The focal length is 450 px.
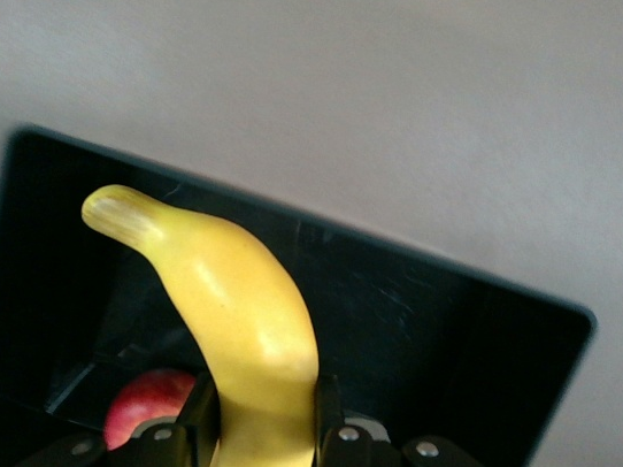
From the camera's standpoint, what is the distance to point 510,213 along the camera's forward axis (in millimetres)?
328

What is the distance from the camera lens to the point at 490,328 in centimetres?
32.1

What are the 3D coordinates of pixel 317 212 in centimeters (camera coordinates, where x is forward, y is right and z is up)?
(32.3, 0.4, 1.5)

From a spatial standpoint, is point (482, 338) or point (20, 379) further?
point (482, 338)

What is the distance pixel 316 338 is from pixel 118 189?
0.217m

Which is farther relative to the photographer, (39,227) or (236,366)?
(39,227)

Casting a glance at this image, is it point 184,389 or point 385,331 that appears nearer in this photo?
point 184,389

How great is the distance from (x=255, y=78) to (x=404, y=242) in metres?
0.156

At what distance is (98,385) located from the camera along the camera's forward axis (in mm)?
340

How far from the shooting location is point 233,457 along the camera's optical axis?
5.62 inches

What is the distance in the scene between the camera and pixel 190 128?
31.2 centimetres

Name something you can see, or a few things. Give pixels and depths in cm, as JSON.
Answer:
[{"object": "yellow banana", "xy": [233, 323], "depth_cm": 13.9}, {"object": "apple", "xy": [147, 403], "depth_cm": 27.5}]

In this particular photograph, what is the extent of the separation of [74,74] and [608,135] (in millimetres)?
377

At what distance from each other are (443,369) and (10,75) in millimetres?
380

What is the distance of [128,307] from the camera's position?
0.330 m

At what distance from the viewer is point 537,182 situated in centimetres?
32.5

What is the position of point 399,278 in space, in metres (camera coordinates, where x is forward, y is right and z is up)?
(0.331, 0.065, -0.034)

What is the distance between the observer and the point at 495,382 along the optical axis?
298mm
